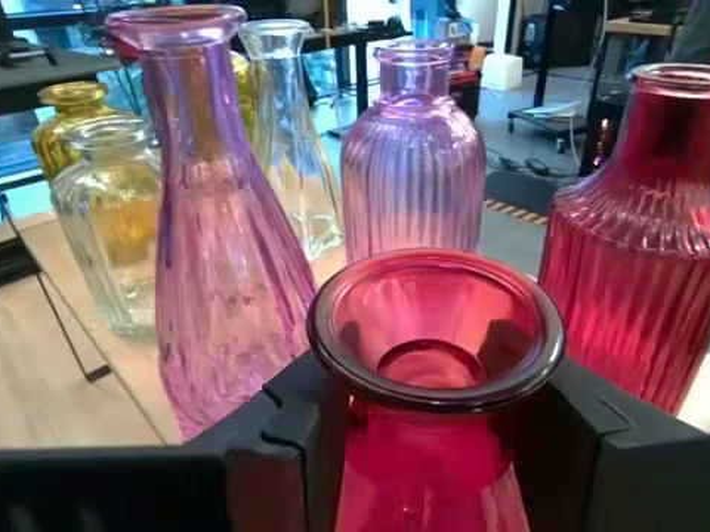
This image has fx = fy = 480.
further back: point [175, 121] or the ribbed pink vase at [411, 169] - The ribbed pink vase at [411, 169]
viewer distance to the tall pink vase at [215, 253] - 148 mm
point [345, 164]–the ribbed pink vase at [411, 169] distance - 32 mm
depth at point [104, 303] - 235 mm
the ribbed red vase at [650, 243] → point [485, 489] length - 86 mm
